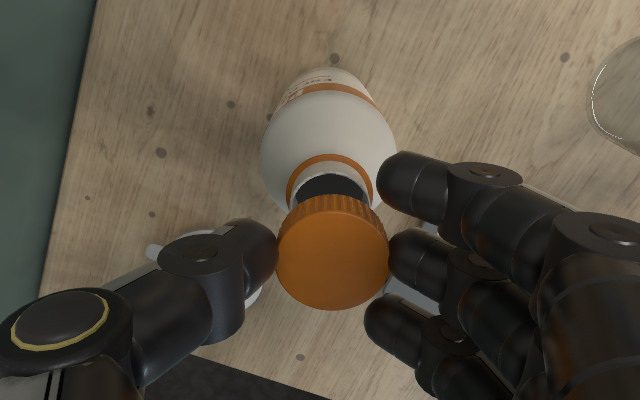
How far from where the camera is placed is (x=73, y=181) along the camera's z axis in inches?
16.81

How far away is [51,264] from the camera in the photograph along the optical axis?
46.7cm

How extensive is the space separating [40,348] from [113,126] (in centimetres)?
36.3

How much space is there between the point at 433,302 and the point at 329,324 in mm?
126

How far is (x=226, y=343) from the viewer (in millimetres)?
511

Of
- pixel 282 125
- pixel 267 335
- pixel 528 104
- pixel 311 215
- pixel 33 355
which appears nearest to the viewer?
pixel 33 355

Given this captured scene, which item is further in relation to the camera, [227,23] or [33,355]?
[227,23]

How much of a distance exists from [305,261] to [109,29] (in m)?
0.332

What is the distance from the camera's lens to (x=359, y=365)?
0.524 meters

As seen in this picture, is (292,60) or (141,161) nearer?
(292,60)

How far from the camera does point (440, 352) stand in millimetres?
139

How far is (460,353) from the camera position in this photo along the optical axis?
0.453 ft

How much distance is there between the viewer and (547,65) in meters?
0.379

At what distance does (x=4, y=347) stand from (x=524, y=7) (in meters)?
0.417

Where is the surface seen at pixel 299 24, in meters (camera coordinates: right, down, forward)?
(-0.018, -0.156, 0.366)

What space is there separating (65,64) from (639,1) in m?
0.500

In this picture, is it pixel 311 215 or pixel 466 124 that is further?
pixel 466 124

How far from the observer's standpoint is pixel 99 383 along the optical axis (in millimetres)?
81

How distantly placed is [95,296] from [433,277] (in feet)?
0.328

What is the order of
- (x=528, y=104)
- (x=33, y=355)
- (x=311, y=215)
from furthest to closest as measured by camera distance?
(x=528, y=104)
(x=311, y=215)
(x=33, y=355)

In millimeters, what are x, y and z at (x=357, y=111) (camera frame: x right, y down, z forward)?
(21, -50, 232)

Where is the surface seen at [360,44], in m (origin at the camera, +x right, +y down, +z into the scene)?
(0.037, -0.140, 0.373)

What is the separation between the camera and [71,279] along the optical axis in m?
0.475
